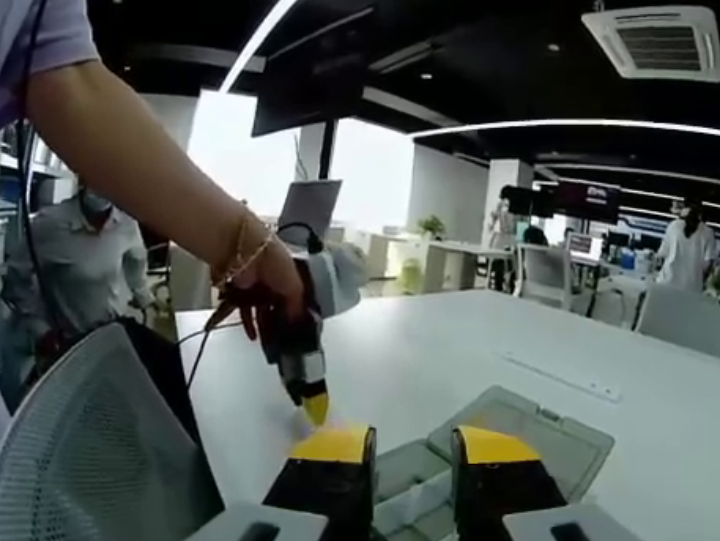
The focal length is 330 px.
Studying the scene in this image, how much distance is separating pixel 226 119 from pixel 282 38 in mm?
1442

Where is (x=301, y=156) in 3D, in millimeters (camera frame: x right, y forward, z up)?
(-839, 4409, 1577)

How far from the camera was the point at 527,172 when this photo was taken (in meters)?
5.193

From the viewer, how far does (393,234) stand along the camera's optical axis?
16.390ft

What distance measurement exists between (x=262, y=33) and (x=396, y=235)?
3.293 metres

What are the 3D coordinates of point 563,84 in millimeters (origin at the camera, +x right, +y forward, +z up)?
(2041, 2584, 1990)

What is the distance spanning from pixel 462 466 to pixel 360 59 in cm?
92.6

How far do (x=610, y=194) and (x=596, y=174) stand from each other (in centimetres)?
339.9

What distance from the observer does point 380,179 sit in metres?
5.233

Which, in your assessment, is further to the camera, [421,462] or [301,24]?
[301,24]

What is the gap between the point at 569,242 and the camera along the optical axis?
8.565ft

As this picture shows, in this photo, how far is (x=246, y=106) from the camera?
153.01 inches

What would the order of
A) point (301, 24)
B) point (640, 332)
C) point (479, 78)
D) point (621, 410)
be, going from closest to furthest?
point (621, 410)
point (640, 332)
point (301, 24)
point (479, 78)

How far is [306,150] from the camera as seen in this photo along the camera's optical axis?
436.5cm

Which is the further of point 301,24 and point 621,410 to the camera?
point 301,24

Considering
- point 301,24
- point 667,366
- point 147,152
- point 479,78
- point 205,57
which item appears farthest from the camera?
point 479,78

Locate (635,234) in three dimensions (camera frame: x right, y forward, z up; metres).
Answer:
(4.786, 4.319, 0.694)

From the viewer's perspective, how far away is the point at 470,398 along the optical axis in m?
0.462

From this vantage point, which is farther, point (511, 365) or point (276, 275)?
point (511, 365)

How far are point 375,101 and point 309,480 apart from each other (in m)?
4.994

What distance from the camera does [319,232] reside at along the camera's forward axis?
0.971 m

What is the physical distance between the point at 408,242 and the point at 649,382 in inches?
161.60

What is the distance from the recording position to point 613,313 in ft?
6.564
